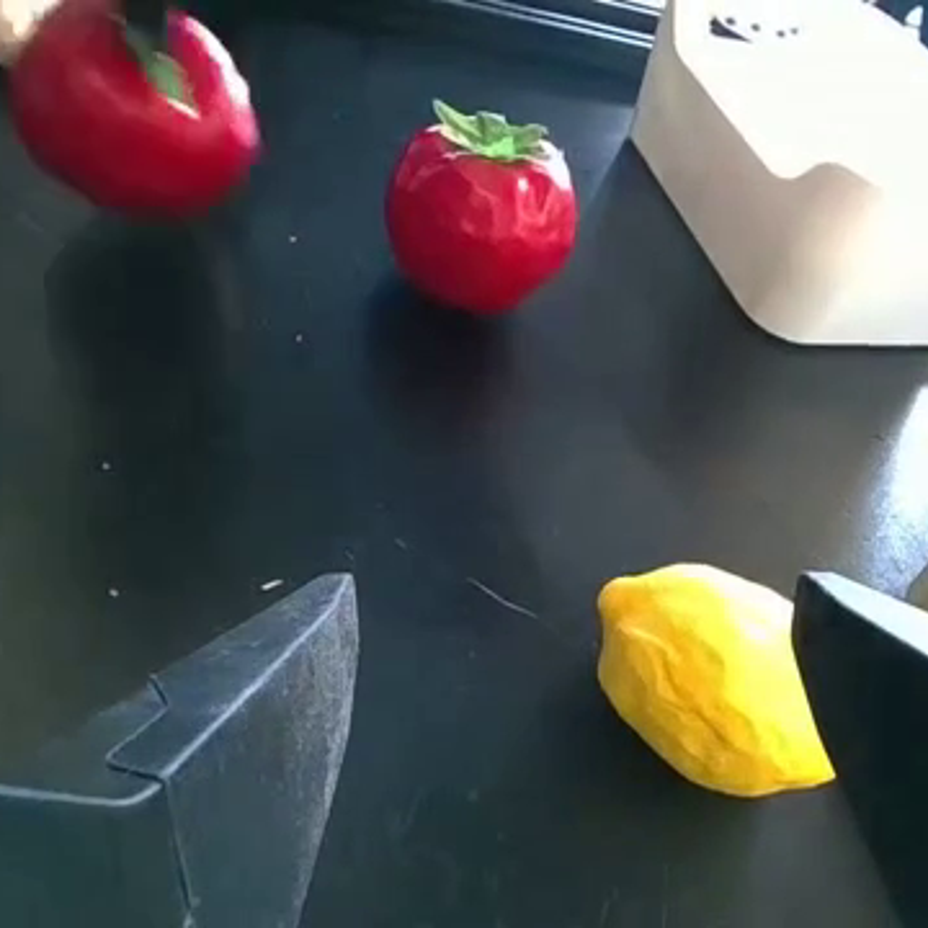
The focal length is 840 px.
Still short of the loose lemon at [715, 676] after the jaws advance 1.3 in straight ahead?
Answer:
yes
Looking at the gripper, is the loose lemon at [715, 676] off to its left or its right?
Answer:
right
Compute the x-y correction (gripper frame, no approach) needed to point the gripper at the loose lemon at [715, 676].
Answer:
right: 1.4 in, then down: 2.2 in
